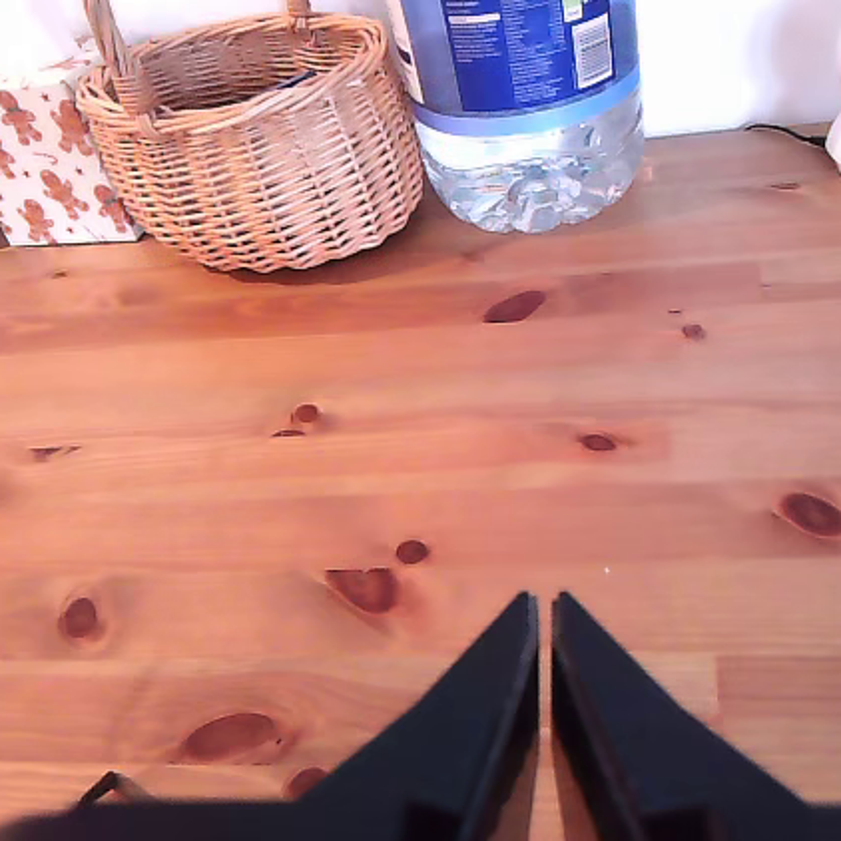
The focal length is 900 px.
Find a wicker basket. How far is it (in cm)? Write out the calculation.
Location: (250, 138)
Edges: (83, 114), (405, 100)
Size in the image = sqrt((405 - 83)^2 + (114 - 100)^2) = 322 px
Physical size: about 20.4 cm
Distance from the camera = focal length * physical size / size in the image = 900 * 20.4 / 322 = 57.0 cm
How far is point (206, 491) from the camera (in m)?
0.466
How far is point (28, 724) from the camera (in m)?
0.371
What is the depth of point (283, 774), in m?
0.336
